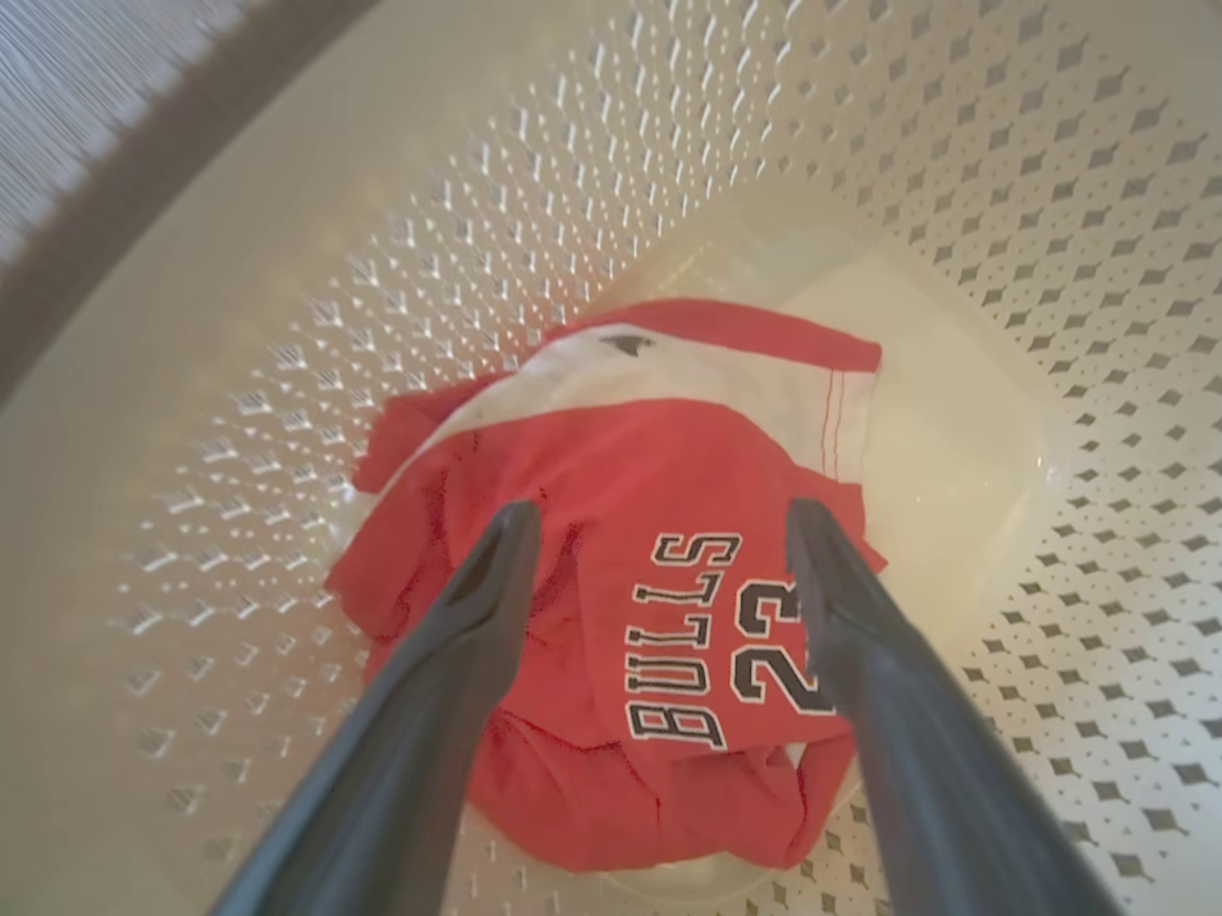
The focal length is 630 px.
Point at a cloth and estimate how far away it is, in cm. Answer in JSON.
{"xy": [677, 417], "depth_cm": 18.9}
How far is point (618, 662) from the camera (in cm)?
17.7
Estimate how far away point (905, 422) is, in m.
0.248
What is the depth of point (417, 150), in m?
0.132
